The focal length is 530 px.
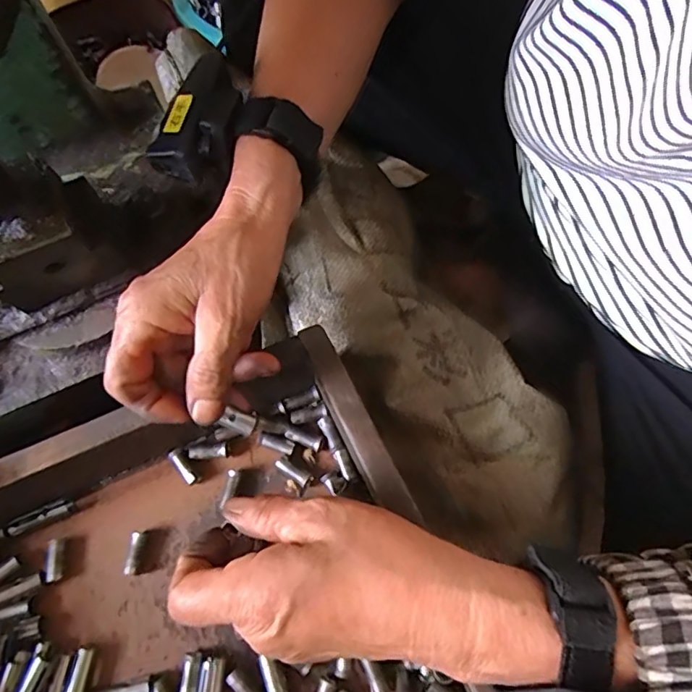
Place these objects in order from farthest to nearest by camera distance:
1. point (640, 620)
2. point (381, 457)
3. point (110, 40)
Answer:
point (110, 40), point (381, 457), point (640, 620)

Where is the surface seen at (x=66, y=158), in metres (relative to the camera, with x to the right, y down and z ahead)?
(-0.210, -0.141, 0.401)

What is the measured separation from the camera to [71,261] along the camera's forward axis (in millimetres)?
317

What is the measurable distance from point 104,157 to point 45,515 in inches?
10.20

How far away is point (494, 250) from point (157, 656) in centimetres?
55.1

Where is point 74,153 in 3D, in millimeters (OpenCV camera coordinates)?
(-204, -145, 402)

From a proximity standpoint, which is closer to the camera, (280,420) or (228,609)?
(228,609)

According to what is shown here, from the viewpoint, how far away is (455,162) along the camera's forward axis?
579mm

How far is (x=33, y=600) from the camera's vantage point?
0.32 meters

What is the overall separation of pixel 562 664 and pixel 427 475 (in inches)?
6.26

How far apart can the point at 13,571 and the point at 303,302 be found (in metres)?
0.25

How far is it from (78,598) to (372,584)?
0.21 m

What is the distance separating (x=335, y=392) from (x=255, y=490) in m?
0.09

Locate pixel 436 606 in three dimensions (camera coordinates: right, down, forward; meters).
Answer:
(0.035, 0.101, 0.206)

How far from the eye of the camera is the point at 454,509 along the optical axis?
346 millimetres

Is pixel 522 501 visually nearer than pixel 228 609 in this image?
No

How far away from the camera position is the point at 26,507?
13.18 inches

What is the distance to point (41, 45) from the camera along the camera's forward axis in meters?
0.33

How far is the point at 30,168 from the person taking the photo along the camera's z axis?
0.31 meters

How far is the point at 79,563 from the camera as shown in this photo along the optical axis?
13.08 inches

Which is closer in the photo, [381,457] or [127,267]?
[381,457]

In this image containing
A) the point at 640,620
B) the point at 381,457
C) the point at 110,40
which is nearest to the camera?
the point at 640,620

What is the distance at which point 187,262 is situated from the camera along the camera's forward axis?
10.37 inches
